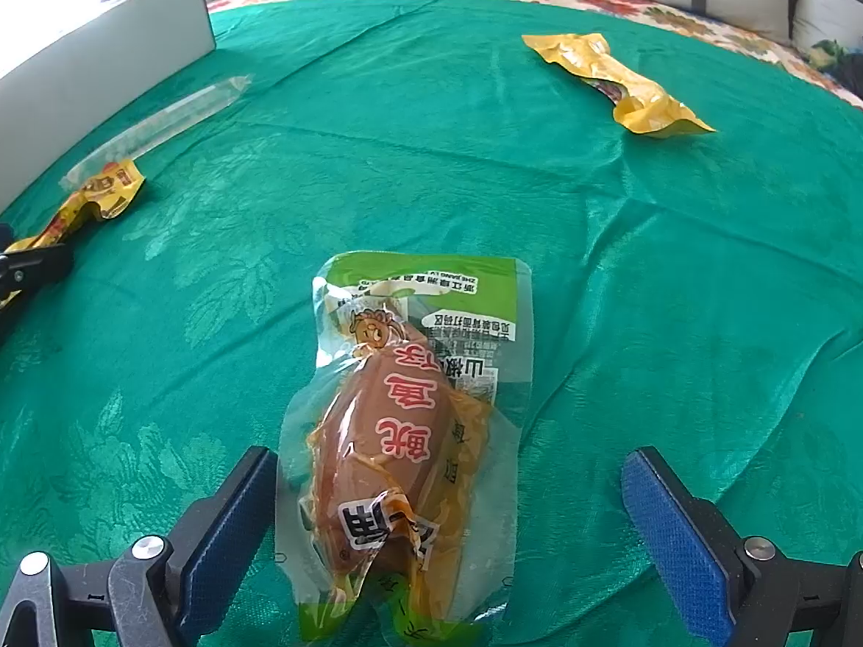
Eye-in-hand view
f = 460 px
Width-wise, the green-edged pouch @ column 399, row 444 comes in at 6.0 centimetres.
